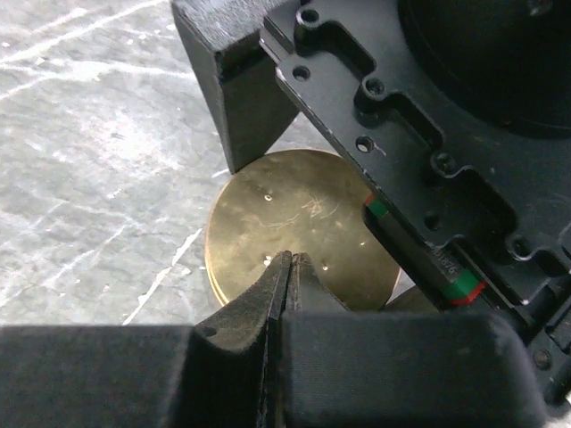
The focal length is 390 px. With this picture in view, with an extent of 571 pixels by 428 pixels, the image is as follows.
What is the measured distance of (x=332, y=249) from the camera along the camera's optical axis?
0.527 feet

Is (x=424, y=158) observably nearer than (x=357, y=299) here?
Yes

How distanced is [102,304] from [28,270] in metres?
0.038

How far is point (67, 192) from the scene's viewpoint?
0.214 meters

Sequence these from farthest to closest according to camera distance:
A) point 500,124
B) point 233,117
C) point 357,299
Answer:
1. point 357,299
2. point 233,117
3. point 500,124

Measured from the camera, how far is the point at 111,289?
20.2 centimetres

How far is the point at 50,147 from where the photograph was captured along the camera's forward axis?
21.9 cm

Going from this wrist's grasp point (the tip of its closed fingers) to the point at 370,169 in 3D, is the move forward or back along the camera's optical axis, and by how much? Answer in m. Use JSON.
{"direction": "back", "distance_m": 0.074}

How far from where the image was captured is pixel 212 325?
8.0 cm

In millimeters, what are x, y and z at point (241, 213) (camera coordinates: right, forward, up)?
(-18, 162, 0)

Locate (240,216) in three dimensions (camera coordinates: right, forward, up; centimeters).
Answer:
(-1.8, 16.1, -0.1)

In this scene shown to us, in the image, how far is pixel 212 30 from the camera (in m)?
0.104

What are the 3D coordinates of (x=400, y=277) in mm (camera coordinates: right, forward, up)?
(49, 161, -27)

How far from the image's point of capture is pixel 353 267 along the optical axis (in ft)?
0.522

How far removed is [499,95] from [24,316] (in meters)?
0.214

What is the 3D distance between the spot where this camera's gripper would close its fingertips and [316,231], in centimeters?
2.0

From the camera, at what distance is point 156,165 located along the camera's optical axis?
23.0cm

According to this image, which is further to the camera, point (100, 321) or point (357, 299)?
point (100, 321)

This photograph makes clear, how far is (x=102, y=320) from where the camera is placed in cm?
19.6

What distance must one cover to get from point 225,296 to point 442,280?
3.70 inches

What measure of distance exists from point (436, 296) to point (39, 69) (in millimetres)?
254

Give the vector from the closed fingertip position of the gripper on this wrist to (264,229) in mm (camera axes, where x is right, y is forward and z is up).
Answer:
(-12, 11, 12)

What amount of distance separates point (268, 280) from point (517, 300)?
0.210 feet

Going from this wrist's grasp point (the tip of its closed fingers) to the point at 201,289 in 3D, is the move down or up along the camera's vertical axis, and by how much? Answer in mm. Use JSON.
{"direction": "down", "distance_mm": 23}

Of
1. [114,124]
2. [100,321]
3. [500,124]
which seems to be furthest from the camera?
[114,124]

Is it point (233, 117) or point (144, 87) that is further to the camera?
point (144, 87)

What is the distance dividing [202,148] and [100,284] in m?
0.096
